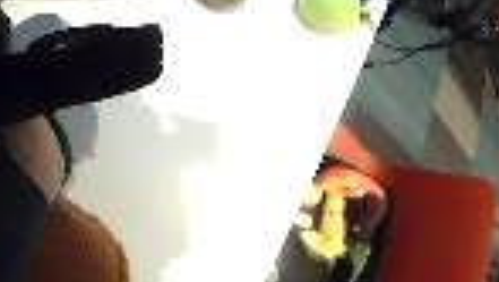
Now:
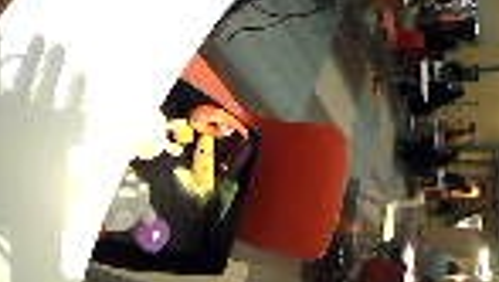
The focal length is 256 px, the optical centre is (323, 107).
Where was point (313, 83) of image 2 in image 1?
[433, 102]
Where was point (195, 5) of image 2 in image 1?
[328, 74]
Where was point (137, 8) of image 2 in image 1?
[251, 96]
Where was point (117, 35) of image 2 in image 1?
[230, 139]
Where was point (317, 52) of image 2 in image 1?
[433, 66]
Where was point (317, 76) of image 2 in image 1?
[436, 93]
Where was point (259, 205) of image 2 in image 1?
[393, 267]
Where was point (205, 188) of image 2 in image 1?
[334, 250]
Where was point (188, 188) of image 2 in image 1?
[316, 251]
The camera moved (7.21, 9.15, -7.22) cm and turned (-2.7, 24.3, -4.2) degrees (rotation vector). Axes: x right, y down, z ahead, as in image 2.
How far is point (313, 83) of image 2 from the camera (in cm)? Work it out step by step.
Same point in image 1: (433, 102)
Lens distortion: too large to triangulate
Estimated depth ≈ 197.5 cm
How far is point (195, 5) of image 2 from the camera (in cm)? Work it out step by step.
Same point in image 1: (328, 74)
Lens distortion: too large to triangulate
Estimated depth ≈ 32.9 cm
